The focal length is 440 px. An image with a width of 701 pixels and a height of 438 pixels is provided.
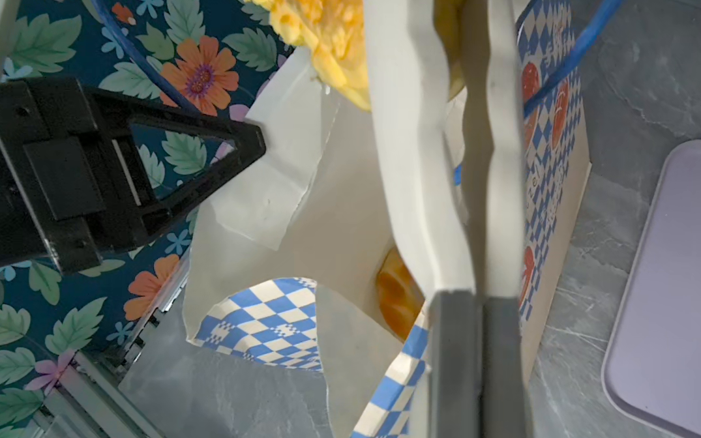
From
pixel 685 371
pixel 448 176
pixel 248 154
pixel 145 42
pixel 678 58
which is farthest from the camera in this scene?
pixel 145 42

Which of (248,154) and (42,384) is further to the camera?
(42,384)

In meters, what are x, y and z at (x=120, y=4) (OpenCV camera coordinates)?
(-0.221, -0.203, 0.550)

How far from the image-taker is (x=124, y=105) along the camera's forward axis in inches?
8.89

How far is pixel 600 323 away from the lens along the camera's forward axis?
1.226 feet

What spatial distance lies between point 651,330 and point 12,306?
0.677 m

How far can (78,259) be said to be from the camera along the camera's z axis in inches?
8.36

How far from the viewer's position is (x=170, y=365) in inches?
23.27

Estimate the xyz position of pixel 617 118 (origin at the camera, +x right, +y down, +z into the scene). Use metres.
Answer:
(0.293, -0.106, 0.434)

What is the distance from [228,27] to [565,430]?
0.587 meters

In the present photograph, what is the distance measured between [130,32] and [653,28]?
57.8cm

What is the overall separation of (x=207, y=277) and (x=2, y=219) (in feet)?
0.257

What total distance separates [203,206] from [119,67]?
0.376 meters

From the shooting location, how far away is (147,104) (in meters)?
0.234

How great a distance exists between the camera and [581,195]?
1.365ft

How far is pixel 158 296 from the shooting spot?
0.693 meters

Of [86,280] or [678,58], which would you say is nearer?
[678,58]

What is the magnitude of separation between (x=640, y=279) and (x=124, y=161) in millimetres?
404

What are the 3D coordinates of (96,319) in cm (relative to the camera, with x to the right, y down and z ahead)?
(-30.8, 12.5, 66.1)

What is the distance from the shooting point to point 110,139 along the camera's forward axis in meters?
0.222

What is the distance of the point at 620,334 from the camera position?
360mm

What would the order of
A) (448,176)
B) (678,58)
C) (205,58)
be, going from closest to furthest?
(448,176), (678,58), (205,58)

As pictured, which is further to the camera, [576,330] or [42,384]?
[42,384]
